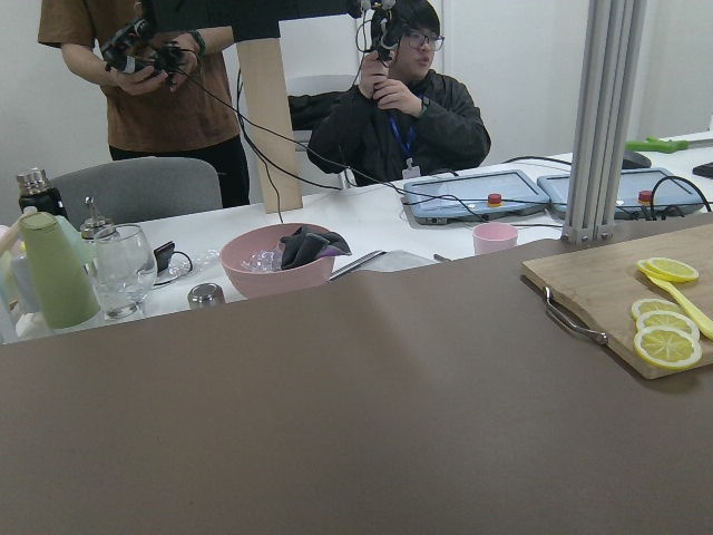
[request] Straight-line distance, the surface at (x=440, y=233) to the surface at (x=38, y=108)?
[reply] I get 202.0cm.
[request] Check the photo: how much farther is the surface at (x=182, y=135) than the surface at (x=538, y=436)?
[reply] 107.0cm.
[request] Find out if the surface at (x=660, y=330) is farther than 20cm from the camera
Return a boolean.
[reply] True
[request] Let me know the depth of the surface at (x=38, y=108).
[reply] Somewhere near 222.6cm.
[request] which is deeper the surface at (x=126, y=459) or the surface at (x=440, y=233)
[reply] It would be the surface at (x=440, y=233).
